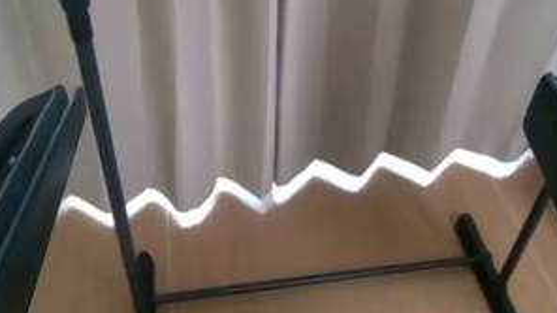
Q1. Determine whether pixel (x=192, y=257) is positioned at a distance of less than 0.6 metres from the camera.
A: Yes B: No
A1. B

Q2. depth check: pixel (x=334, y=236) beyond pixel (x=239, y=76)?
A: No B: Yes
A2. B

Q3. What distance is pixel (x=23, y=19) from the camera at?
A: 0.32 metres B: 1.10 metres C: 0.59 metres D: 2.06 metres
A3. B

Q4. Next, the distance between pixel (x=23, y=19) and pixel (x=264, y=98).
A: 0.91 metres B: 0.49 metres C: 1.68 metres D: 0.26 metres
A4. B

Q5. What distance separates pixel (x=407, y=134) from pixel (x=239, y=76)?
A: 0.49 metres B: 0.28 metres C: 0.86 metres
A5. A

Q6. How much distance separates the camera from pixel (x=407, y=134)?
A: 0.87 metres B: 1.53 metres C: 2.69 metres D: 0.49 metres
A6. B

